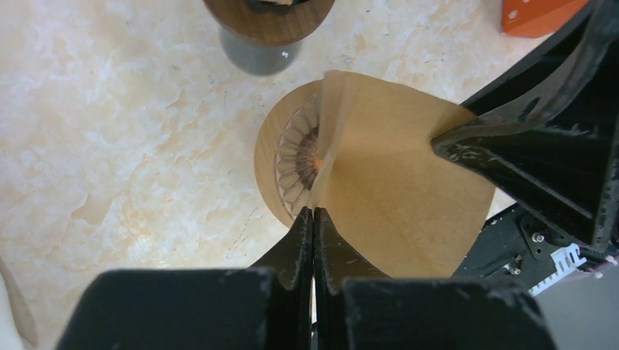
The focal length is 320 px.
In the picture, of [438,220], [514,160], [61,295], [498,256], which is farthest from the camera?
[498,256]

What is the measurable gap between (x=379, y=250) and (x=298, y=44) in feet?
0.90

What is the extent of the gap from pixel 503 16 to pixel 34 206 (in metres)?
0.58

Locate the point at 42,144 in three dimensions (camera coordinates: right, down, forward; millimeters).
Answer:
(-280, -31, 321)

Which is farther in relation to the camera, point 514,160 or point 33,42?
point 33,42

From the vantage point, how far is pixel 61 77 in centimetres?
31.9

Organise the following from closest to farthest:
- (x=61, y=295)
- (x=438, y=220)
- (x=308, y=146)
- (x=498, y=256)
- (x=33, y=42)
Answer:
(x=438, y=220)
(x=308, y=146)
(x=33, y=42)
(x=61, y=295)
(x=498, y=256)

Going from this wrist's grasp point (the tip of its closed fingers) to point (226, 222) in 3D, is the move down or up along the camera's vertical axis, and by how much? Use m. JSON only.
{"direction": "down", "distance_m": 0.035}

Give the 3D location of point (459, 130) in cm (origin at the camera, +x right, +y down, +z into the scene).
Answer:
(6.2, -1.9, 13.5)

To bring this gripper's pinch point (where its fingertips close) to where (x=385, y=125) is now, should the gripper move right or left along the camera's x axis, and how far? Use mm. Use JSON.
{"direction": "right", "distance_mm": 33}

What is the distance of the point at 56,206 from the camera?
328 mm

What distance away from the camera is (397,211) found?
0.17 m

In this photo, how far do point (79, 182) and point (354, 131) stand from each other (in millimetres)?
324

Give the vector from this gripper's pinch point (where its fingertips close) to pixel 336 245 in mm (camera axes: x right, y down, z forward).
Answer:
(7, 2, -52)

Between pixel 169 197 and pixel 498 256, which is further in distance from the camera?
pixel 498 256

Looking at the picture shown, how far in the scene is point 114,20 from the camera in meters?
0.32

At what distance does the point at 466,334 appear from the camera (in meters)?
0.03

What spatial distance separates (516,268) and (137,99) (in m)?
0.52

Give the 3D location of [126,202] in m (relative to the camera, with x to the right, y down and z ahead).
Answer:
(-0.204, 0.030, 0.340)

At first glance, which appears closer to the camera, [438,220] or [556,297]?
[438,220]

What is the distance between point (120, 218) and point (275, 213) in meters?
0.22

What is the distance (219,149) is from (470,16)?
34.7 cm

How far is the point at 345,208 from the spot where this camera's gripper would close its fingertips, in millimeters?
22

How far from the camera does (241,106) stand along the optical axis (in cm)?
35.2

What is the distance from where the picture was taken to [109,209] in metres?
0.34

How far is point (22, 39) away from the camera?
31.0 centimetres

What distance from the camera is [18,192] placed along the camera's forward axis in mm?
321
